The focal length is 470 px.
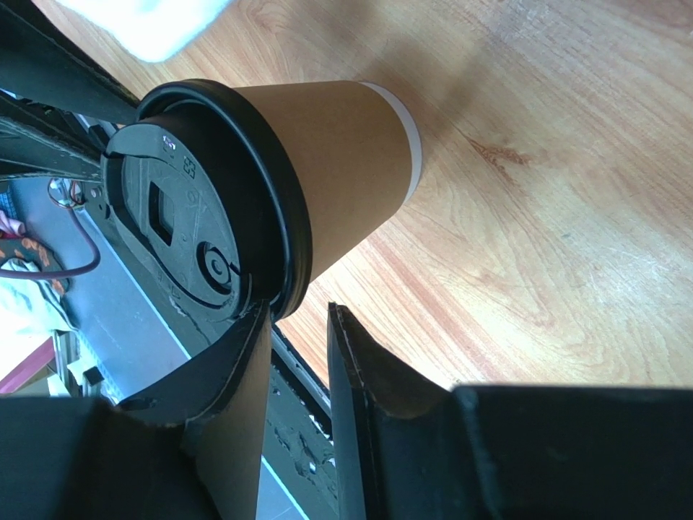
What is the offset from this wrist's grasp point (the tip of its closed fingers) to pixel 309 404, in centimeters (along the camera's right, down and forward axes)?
(-1.3, 9.3, 20.3)

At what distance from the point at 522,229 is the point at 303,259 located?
0.317ft

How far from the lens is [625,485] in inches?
1.26

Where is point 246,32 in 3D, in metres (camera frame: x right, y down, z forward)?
(-0.053, -0.119, 0.238)

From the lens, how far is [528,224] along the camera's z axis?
0.185m

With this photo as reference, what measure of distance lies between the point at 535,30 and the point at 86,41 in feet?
1.143

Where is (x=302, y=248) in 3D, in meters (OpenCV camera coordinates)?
(-0.013, -0.003, 0.132)

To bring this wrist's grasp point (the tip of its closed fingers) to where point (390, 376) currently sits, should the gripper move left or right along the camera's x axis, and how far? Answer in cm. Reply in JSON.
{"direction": "right", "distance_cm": 2.4}

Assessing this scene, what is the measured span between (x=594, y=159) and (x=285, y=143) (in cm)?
10.3

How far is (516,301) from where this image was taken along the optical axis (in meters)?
0.201

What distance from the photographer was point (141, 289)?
47.3 centimetres

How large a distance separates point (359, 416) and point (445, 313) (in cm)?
16.8

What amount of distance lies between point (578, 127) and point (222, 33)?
18.8cm

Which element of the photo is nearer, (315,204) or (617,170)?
(315,204)

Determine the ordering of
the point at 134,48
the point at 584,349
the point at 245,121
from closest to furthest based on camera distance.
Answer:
the point at 245,121, the point at 584,349, the point at 134,48

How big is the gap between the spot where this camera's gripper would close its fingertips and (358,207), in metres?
0.040

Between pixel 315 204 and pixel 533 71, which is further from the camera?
pixel 533 71

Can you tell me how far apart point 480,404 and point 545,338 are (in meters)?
0.181

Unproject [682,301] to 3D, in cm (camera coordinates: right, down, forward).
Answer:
(10.9, 1.3, 16.2)

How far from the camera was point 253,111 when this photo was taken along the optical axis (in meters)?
0.129

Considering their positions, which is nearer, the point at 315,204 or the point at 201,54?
the point at 315,204

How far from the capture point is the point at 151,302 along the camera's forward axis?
46.8cm

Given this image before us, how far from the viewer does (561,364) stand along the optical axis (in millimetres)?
200

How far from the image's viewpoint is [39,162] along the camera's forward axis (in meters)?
0.163

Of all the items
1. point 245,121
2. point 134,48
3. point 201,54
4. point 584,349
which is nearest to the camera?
point 245,121

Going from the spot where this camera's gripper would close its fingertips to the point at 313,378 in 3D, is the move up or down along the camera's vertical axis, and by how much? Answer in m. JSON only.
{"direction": "down", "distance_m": 0.069}

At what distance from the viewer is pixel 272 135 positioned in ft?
0.421
